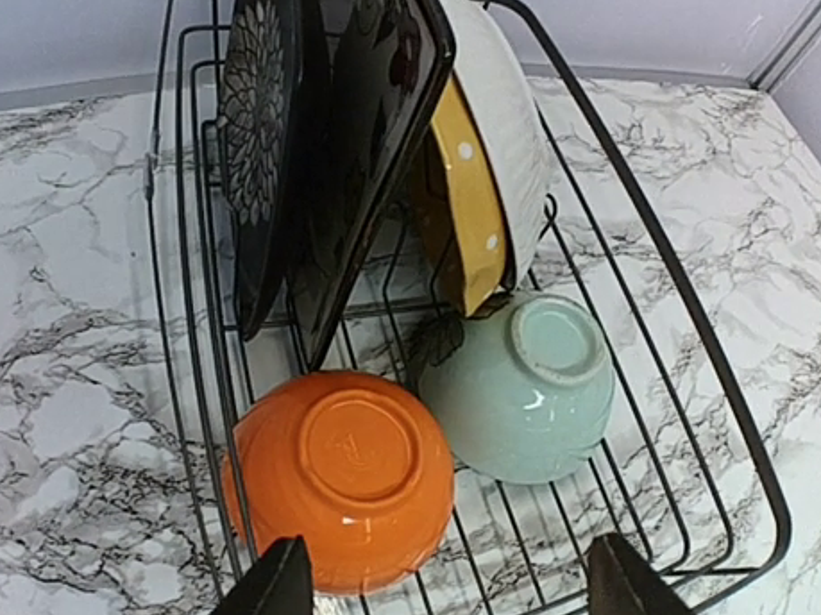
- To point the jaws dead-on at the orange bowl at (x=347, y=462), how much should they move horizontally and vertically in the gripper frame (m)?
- 0.043 metres to the left and 0.095 metres down
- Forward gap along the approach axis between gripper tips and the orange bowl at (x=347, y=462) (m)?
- 0.124 metres
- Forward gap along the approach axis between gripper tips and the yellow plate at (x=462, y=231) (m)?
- 0.174 metres
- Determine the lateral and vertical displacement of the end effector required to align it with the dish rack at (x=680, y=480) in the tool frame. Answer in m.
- 0.159 metres to the right and 0.206 metres down
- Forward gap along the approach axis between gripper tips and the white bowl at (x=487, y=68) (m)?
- 0.199 metres
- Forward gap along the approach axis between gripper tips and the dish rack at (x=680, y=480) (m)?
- 0.214 metres
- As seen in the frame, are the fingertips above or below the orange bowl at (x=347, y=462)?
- below
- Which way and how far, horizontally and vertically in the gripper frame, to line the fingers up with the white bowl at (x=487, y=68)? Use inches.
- 0.7 inches to the right and 2.2 inches up
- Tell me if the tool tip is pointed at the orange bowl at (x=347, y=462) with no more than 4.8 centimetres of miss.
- no
